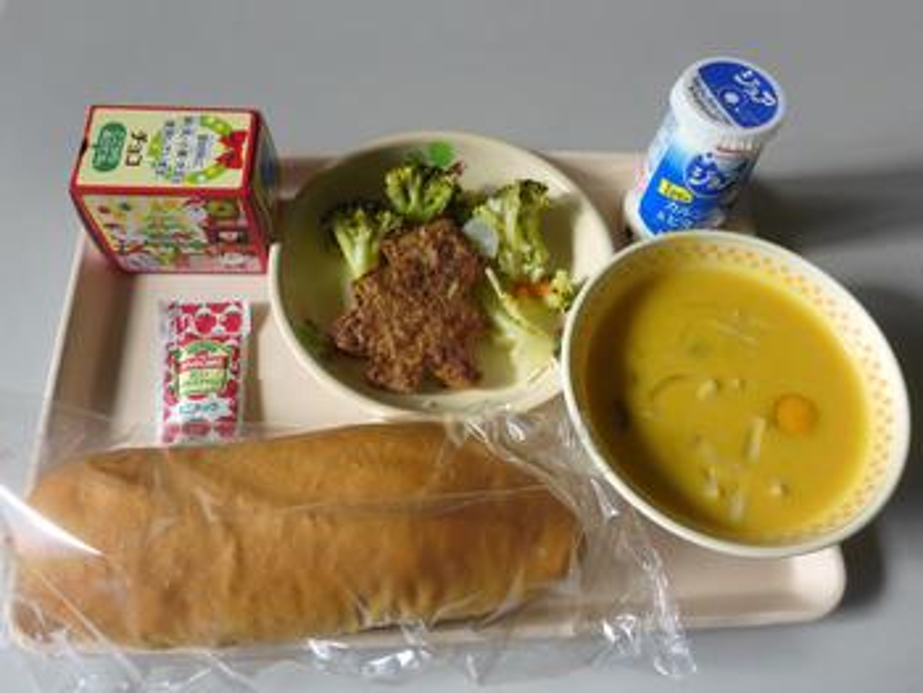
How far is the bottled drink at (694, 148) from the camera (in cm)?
36.8
